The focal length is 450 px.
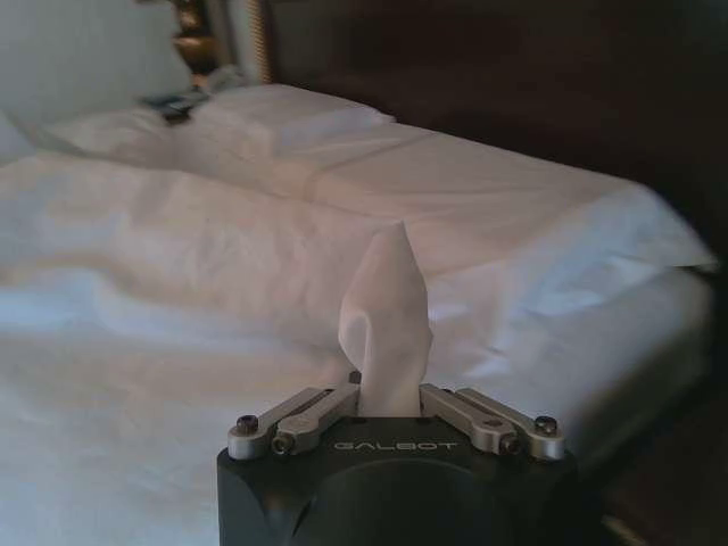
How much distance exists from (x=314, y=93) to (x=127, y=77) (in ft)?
7.287

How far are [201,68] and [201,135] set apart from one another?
0.842 metres

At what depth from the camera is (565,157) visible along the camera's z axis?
0.812 meters

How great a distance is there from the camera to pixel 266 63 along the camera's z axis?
1.813 metres

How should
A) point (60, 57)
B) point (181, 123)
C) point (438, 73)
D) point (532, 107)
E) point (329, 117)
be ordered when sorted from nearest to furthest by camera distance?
1. point (532, 107)
2. point (438, 73)
3. point (329, 117)
4. point (181, 123)
5. point (60, 57)

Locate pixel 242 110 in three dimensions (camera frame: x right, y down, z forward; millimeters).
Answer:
(-352, -500, 1338)

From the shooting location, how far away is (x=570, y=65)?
748 millimetres

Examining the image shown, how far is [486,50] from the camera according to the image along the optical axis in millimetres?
888

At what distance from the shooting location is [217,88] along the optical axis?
1891 mm

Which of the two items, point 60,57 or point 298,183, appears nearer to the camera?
point 298,183

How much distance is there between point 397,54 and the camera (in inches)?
44.50

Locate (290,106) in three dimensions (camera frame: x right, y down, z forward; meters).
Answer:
(-0.208, -0.513, 1.340)

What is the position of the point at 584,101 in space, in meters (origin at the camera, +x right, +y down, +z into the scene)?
(0.380, -0.296, 0.748)

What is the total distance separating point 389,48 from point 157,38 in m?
2.579

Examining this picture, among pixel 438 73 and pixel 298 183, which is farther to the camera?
pixel 438 73

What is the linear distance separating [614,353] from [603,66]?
45.3 cm

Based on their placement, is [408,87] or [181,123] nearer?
[408,87]

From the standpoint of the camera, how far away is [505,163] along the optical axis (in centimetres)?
81.0

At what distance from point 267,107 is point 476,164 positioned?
30.95 inches

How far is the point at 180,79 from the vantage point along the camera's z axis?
3.166m

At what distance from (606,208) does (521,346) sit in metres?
0.256

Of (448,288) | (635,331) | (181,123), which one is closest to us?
(448,288)

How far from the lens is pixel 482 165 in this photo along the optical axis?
812mm
